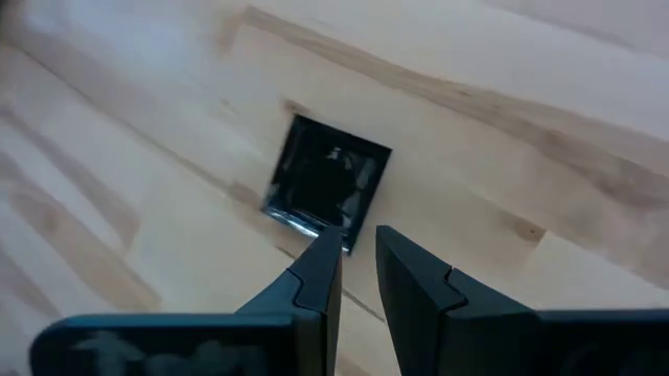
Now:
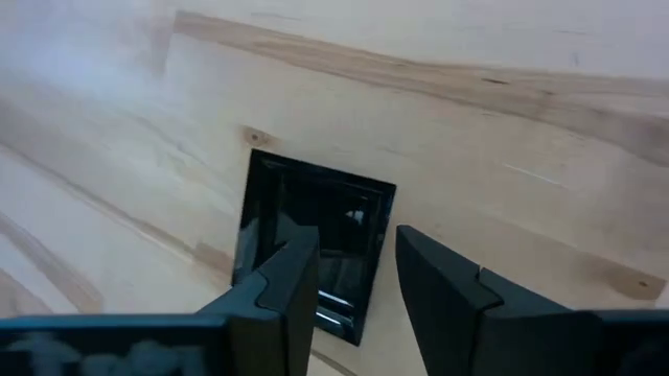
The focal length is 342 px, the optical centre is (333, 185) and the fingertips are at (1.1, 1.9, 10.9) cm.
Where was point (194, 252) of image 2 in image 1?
[229, 189]
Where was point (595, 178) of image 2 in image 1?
[516, 163]
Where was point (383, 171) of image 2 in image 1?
[385, 139]
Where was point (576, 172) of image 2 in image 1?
[506, 159]
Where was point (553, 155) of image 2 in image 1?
[494, 146]
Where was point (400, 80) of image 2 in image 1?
[404, 84]
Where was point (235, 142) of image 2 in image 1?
[277, 109]
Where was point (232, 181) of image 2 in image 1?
[270, 137]
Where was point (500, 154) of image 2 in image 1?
[461, 141]
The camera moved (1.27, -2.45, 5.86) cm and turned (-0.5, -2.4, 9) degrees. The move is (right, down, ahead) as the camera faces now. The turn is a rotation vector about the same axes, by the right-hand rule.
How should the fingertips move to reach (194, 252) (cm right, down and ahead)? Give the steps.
In image 1: (229, 189)
Lens distortion: small
Without the rotation = (229, 189) rotated by (0.5, 2.4, -9) degrees = (246, 201)
Shift in x = 246 - 194 = 52 px
Pixels from centre = 246 - 333 = -87 px
Depth = (focal length * move right - pixels from centre * move ahead) / shift = (342 * 1.27 - (-87) * 5.86) / 52 = (434.34 - (-509.82)) / 52 = 944.16 / 52 = 18.2 cm
Right of the camera = (x - centre x) * depth / focal length = (194 - 333) * 18.2 / 342 = -7.4 cm
Down from the camera = (y - centre y) * depth / focal length = (252 - 185) * 18.2 / 342 = 3.6 cm
Offset = (right, down, depth) - fingertips = (-7.4, 3.6, 18.2) - (1.1, 1.9, 10.9) = (-8.5, 1.7, 7.3) cm
Between the fingers? no
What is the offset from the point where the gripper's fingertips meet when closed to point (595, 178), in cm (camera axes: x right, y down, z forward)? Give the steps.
In image 1: (516, 163)
Lens distortion: small
Without the rotation = (516, 163) rotated by (0.5, 2.4, -9) degrees = (529, 129)
Shift in x = 529 - 595 = -66 px
Pixels from centre = 529 - 333 = 196 px
Depth = (focal length * move right - pixels from centre * move ahead) / shift = (342 * 1.27 - 196 * 5.86) / (-66) = (434.34 - 1148.56) / (-66) = -714.22 / (-66) = 10.8 cm
Right of the camera = (x - centre x) * depth / focal length = (595 - 333) * 10.8 / 342 = 8.3 cm
Down from the camera = (y - centre y) * depth / focal length = (178 - 185) * 10.8 / 342 = -0.2 cm
Offset = (right, down, depth) - fingertips = (8.3, -0.2, 10.8) - (1.1, 1.9, 10.9) = (7.2, -2.1, -0.1) cm
Between the fingers? no
